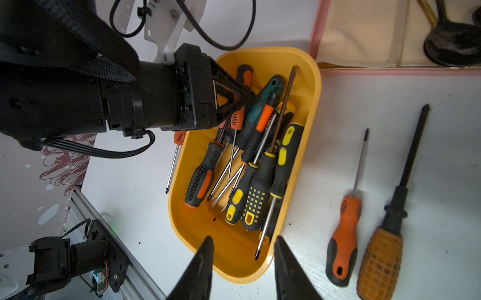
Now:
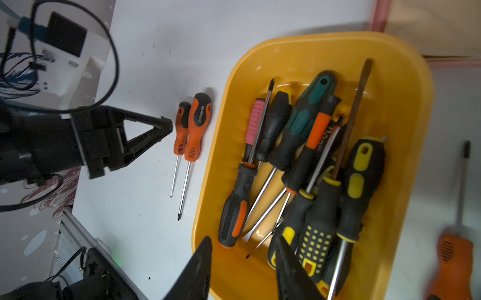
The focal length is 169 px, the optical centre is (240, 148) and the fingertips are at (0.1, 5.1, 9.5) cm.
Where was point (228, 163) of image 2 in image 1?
[202, 142]
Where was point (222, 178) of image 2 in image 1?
[195, 154]
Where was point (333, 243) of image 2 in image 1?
[267, 200]
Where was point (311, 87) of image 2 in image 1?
[265, 86]
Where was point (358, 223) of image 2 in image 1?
[283, 184]
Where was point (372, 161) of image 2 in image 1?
[292, 139]
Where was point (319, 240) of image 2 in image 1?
[256, 196]
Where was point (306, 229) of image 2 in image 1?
[249, 190]
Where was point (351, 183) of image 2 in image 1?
[280, 154]
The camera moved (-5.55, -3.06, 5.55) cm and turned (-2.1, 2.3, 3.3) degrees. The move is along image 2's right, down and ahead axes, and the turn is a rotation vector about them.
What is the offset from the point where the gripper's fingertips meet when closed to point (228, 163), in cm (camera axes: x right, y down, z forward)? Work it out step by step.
In image 1: (202, 142)
Lens distortion: small
Corrected for the turn = (202, 142) rotated by (2.1, -2.3, -3.3) degrees = (194, 138)
Disparity in x = 194 − 228 = -34 px
Pixels from centre = 194 − 240 = -46 px
Depth = (focal length × move right − pixels from centre × move ahead) ÷ disparity = (169 × (-5.55) − (-46) × 5.55) ÷ (-34) = (-937.95 − (-255.3)) ÷ (-34) = -682.65 ÷ (-34) = 20.1 cm
Right of the camera ≈ -1.5 cm
Down from the camera ≈ 1.6 cm
From the fingertips = (right, down, depth) − fingertips = (-1.5, 1.6, 20.1) − (0.1, 5.1, 9.5) = (-1.6, -3.5, 10.6) cm
If I closed now, would that point be between the fingertips? no
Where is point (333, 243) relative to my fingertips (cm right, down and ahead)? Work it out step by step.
In image 1: (267, 200)
Lens distortion: small
Corrected for the turn = (267, 200) rotated by (2.1, -2.3, -3.3) degrees = (263, 192)
Disparity in x = 263 − 333 = -70 px
Pixels from centre = 263 − 240 = 23 px
Depth = (focal length × move right − pixels from centre × move ahead) ÷ disparity = (169 × (-5.55) − 23 × 5.55) ÷ (-70) = (-937.95 − 127.65) ÷ (-70) = -1065.6 ÷ (-70) = 15.2 cm
Right of the camera ≈ 8.3 cm
Down from the camera ≈ 8.0 cm
From the fingertips = (right, down, depth) − fingertips = (8.3, 8.0, 15.2) − (0.1, 5.1, 9.5) = (8.2, 2.9, 5.7) cm
If I closed now, would that point be between the fingertips? no
